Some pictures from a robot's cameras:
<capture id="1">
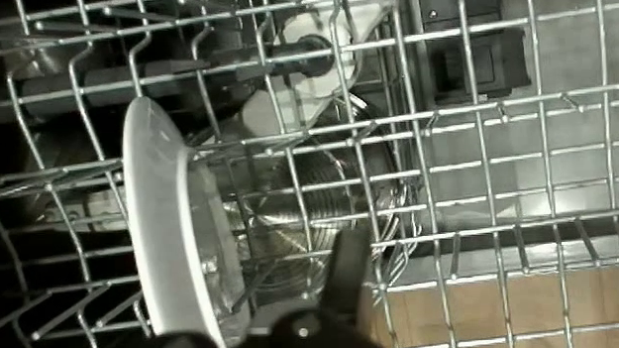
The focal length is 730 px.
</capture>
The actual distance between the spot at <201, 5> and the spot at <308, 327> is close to 414 mm.
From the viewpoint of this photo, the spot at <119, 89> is 496 mm away.
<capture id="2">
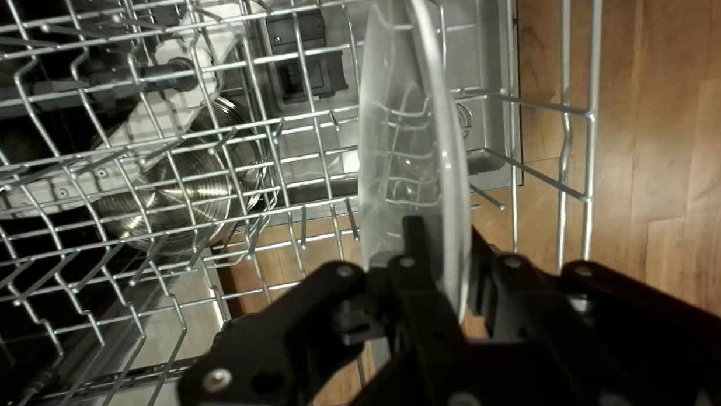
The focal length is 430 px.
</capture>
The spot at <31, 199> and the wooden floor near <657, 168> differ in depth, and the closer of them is the spot at <31, 199>.
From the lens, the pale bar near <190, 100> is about 381 mm away.
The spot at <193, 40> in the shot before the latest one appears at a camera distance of 508 mm.
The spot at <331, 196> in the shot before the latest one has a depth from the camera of 524 mm.
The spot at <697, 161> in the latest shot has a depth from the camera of 1075 mm.
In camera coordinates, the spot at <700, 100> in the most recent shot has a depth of 1021 mm.
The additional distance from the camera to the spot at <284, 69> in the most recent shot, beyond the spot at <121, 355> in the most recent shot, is 308 mm.
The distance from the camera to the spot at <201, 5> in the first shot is 501 mm.
